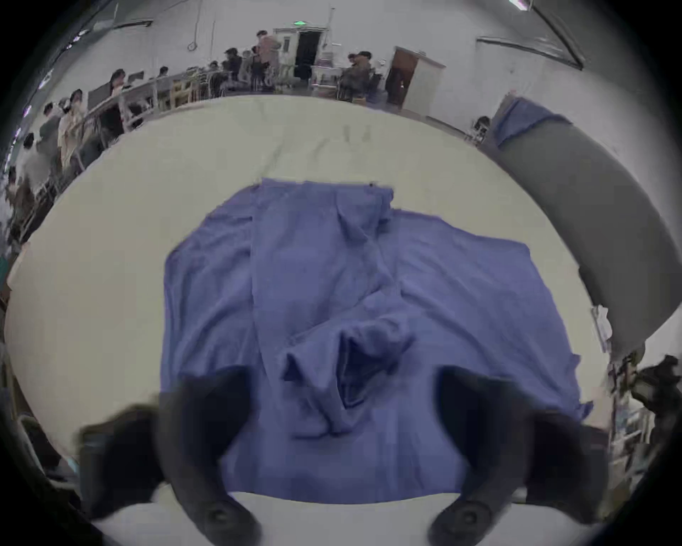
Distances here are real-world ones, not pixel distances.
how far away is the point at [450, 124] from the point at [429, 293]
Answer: roughly 825.7 centimeters
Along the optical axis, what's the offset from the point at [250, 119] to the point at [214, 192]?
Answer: I'd say -19.8 centimeters.
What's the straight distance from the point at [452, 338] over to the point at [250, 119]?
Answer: About 69.1 centimeters.
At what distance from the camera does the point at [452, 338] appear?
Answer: Close to 17.0 centimeters.
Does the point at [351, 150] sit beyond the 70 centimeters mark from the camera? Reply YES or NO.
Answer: NO
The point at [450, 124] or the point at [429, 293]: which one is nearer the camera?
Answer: Closer: the point at [429, 293]
